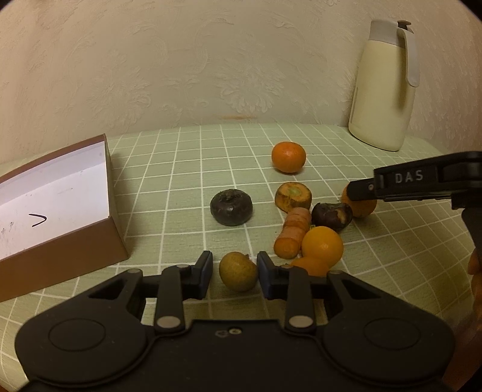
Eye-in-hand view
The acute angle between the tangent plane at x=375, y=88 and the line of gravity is 2°.
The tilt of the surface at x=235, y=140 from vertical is 90°.
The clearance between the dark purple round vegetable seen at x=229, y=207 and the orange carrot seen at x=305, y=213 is 3 cm.
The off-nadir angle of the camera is 53°.
